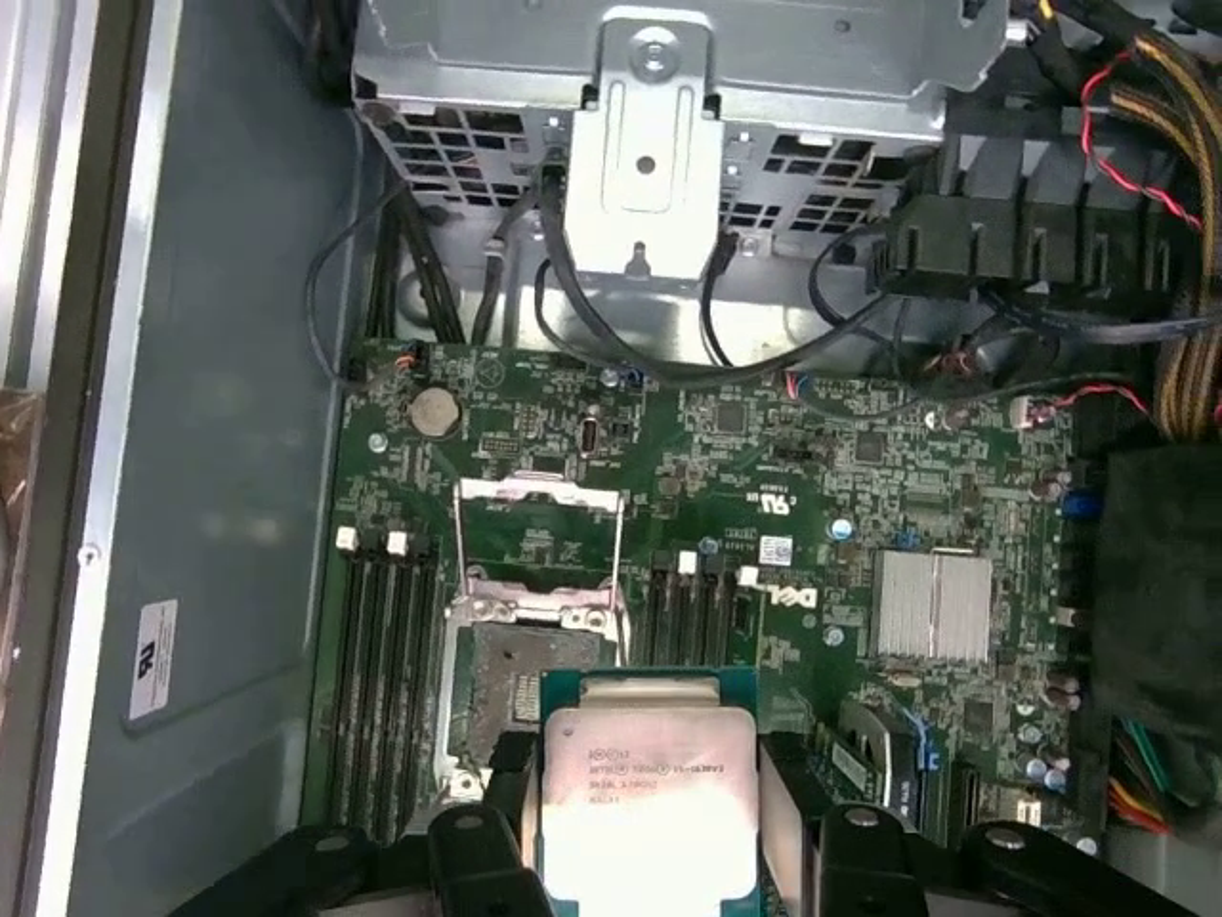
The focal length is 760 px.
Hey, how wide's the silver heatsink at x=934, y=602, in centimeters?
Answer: 4.6cm
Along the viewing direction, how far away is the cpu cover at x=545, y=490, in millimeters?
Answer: 312mm
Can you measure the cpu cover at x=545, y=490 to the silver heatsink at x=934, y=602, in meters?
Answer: 0.163m
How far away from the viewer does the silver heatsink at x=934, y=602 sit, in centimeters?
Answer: 30.1cm
